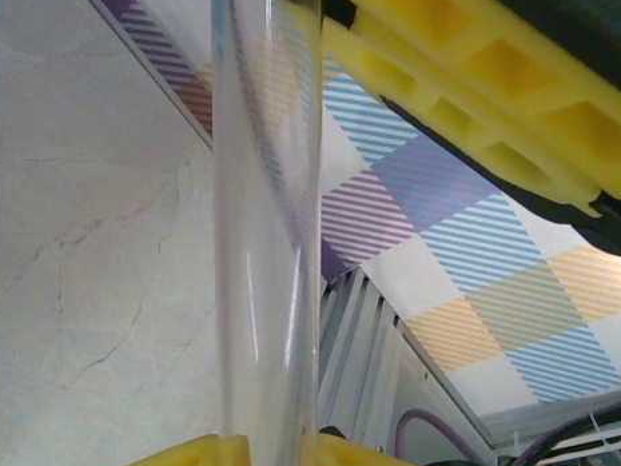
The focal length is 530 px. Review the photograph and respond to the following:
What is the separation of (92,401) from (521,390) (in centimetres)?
51.0

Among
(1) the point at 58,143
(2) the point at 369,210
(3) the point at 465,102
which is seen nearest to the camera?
(3) the point at 465,102

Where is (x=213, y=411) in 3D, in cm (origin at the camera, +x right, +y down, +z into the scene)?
(-6.2, 11.3, 32.2)

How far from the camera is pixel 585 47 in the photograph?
1.82 inches

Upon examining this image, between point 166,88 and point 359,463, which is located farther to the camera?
point 166,88

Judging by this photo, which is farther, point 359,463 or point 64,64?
point 64,64

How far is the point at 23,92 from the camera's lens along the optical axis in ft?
1.044

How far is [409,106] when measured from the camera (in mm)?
87

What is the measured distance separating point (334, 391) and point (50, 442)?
10.00 inches

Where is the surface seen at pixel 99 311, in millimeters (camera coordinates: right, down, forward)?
(-121, 45, 289)

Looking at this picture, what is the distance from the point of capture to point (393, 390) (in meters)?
0.516

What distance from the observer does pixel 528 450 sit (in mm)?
608

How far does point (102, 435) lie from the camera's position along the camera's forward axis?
0.836 ft

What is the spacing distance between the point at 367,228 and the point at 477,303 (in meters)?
0.143

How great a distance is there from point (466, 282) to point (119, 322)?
1.259 feet

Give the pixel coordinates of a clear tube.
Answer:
(266, 211)

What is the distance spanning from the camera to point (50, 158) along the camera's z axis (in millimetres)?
312

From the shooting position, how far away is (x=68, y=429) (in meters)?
0.243
